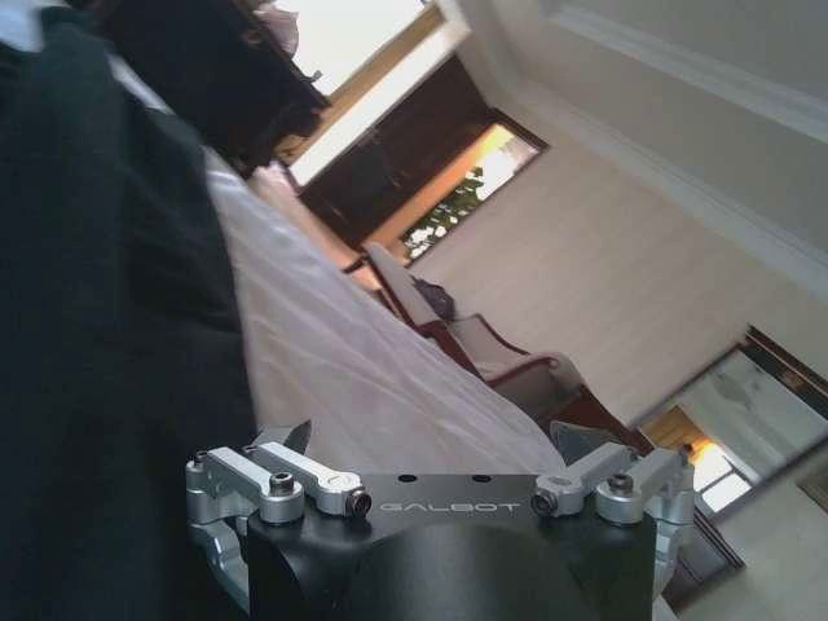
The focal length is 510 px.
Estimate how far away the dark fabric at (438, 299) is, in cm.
437.3
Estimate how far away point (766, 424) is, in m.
2.83
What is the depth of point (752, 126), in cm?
276.6
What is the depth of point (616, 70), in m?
3.52
